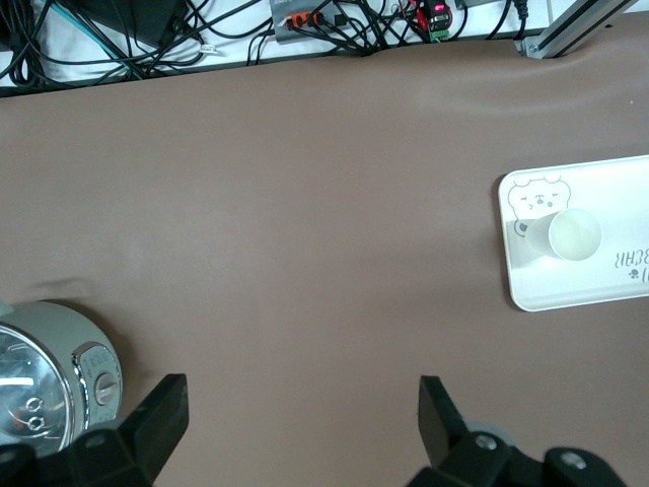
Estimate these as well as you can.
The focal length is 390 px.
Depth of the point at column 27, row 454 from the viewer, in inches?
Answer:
Roughly 4.0 inches.
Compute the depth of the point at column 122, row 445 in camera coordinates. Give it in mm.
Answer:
108 millimeters from the camera.
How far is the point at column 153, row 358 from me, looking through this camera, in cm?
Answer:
I'd estimate 60.1 centimeters.
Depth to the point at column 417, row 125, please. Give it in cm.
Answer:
That's 61.8 centimeters.
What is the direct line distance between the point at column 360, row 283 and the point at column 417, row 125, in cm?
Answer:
About 26.4 centimeters.
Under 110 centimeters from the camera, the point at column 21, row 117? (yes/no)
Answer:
Yes.
